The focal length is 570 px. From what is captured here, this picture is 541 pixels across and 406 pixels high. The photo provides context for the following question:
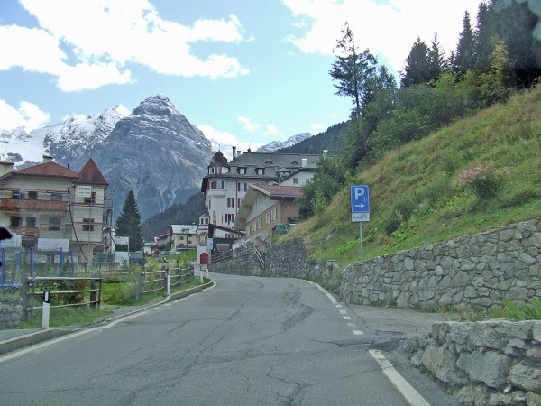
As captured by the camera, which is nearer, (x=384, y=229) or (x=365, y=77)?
(x=384, y=229)

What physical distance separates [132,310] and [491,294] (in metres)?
10.0

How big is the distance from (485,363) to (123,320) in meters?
10.7

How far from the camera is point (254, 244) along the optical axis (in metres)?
58.7

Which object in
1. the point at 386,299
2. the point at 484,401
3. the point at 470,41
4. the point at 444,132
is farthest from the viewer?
the point at 470,41

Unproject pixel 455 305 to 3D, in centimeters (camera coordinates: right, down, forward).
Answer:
(469, 259, 1444)

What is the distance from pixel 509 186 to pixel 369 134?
118ft

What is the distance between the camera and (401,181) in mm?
30781

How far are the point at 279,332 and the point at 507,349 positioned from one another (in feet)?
22.7

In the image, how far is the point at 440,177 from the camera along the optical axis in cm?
2473

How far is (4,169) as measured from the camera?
17.4 meters

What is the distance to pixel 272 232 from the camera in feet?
183

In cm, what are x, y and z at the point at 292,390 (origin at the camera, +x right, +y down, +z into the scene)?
(27, 229, 699)

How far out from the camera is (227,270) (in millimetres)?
64688

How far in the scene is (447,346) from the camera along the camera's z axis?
6934 millimetres

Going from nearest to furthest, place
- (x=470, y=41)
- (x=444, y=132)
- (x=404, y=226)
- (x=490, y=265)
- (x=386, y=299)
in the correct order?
(x=490, y=265) < (x=386, y=299) < (x=404, y=226) < (x=444, y=132) < (x=470, y=41)

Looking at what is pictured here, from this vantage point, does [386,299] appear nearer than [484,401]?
No

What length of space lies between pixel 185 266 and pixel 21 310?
57.5ft

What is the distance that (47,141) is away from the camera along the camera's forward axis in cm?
6938

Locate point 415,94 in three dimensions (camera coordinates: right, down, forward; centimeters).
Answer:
(1100, -826, 4341)

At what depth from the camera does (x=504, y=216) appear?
1537 centimetres

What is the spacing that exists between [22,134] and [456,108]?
99.7 feet
